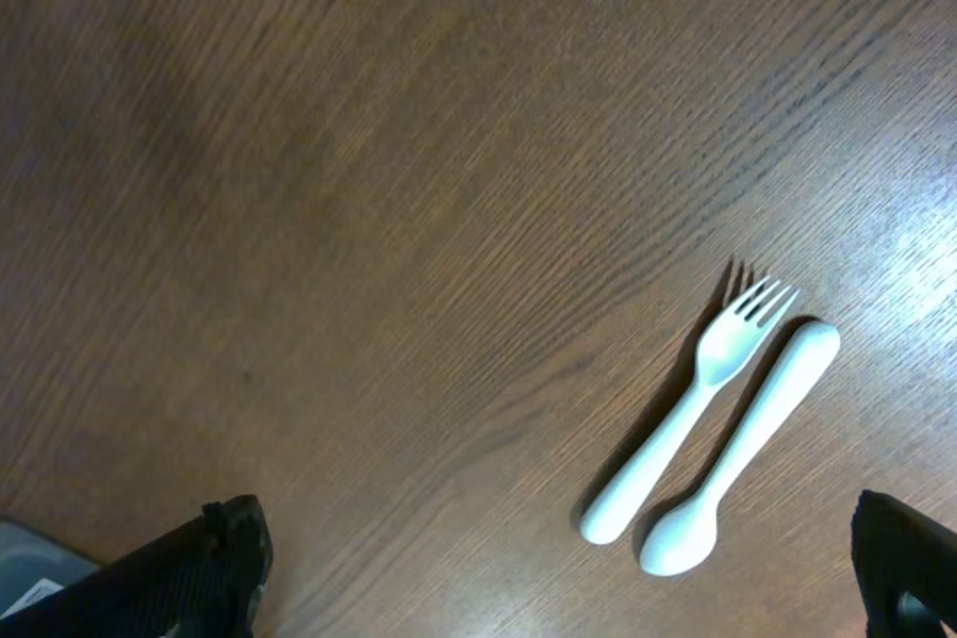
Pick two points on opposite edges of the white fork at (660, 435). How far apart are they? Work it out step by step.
Physical size ≈ 15.5 cm
Endpoints: (585, 536), (775, 282)
Size in the image = √((775 - 585)² + (536 - 282)²) = 317 px
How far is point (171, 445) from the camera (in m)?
0.282
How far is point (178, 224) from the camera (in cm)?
24.4
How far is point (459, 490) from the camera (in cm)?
29.0
